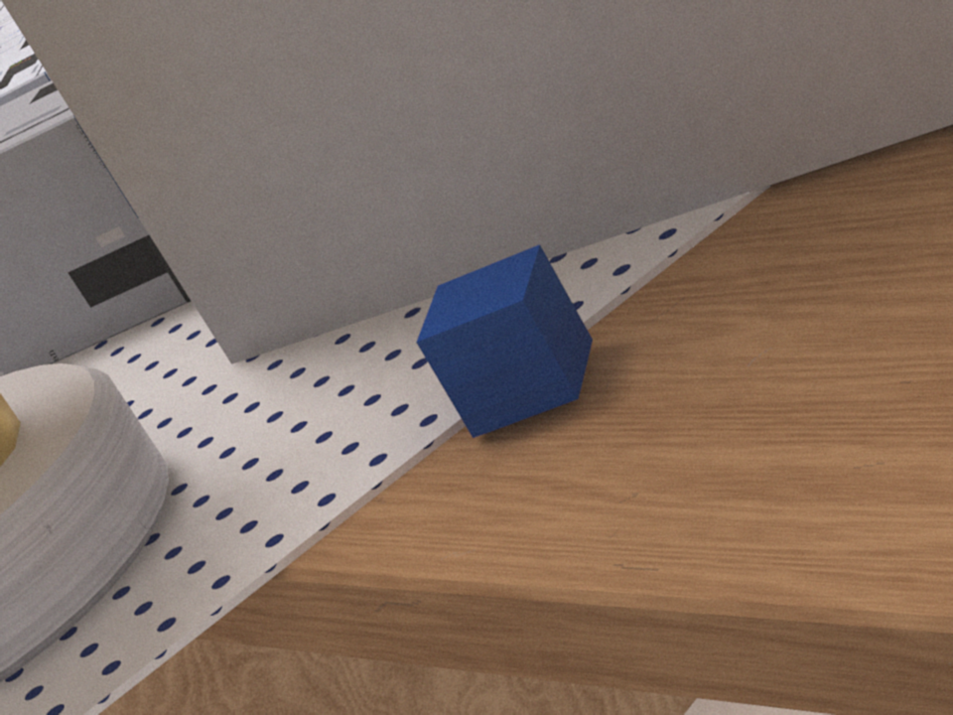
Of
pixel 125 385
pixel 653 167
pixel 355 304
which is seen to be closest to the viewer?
pixel 653 167

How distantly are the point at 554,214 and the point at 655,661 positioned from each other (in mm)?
182

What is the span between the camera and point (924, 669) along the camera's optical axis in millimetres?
400

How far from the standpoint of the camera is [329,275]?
63.8 cm

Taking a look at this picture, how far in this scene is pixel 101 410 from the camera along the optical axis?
1.917 ft

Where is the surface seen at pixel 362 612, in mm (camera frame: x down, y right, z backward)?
(59, -26, -521)

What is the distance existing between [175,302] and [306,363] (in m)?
0.113

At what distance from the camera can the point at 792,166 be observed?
0.577 metres

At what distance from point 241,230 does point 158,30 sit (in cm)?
6.3

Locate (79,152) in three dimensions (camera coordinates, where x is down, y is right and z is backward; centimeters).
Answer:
(-6.5, -12.6, -71.3)

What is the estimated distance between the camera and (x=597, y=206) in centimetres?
60.0

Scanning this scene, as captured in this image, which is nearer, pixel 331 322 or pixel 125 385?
pixel 331 322

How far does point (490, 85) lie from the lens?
1.934ft

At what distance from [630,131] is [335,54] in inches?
3.22

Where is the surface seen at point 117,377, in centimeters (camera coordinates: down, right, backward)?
(0.6, -11.3, -70.7)

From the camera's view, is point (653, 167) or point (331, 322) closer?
point (653, 167)

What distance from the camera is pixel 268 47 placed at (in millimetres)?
603

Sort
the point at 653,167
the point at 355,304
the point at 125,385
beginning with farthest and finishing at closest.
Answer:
1. the point at 125,385
2. the point at 355,304
3. the point at 653,167

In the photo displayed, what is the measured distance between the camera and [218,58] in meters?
0.609

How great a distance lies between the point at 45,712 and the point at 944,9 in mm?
272

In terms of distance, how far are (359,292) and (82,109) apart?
93 mm

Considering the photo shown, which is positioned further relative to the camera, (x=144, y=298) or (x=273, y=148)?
(x=144, y=298)

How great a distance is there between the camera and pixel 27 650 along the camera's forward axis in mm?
552
